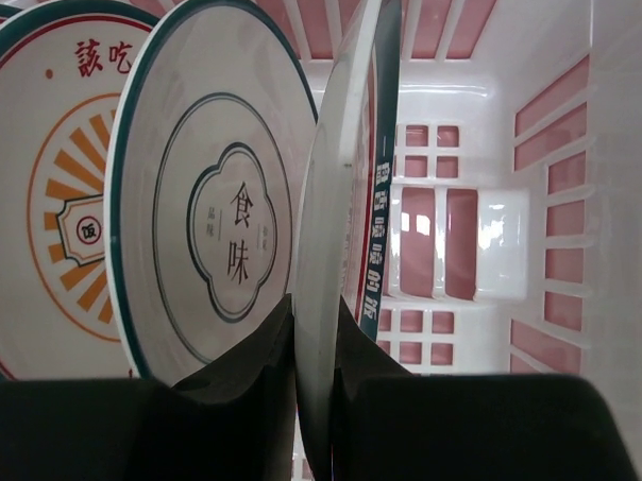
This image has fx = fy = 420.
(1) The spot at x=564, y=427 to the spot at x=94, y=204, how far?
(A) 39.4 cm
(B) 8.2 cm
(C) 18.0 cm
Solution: (C)
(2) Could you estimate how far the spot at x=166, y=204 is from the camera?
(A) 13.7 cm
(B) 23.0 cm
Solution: (A)
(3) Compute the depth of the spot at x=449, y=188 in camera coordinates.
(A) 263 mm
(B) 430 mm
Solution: (A)
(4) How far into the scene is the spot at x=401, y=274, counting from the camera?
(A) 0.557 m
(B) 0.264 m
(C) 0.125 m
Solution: (B)
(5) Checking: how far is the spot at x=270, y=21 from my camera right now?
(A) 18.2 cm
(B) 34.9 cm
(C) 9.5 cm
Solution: (A)
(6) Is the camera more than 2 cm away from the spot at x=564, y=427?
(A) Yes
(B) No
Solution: (A)
